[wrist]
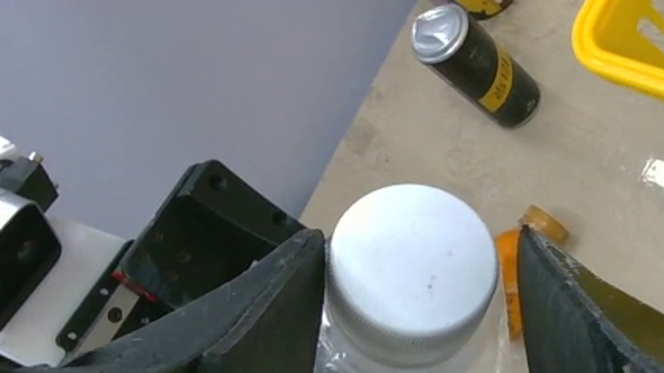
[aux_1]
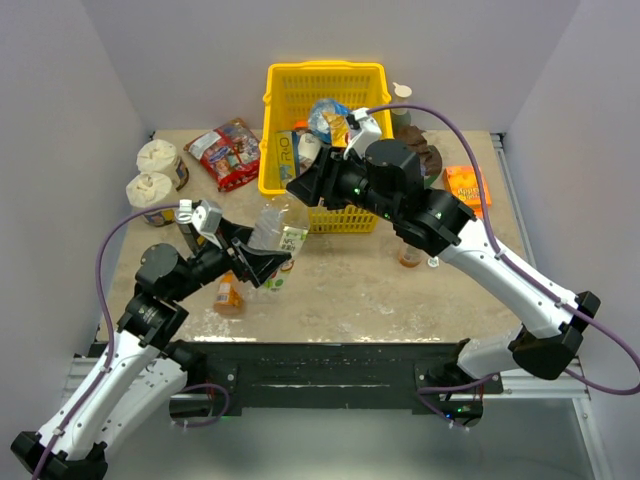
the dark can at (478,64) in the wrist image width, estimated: 5 cm
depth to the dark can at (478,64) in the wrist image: 52 cm
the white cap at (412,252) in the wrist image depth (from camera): 14 cm
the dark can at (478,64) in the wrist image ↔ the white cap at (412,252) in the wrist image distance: 40 cm
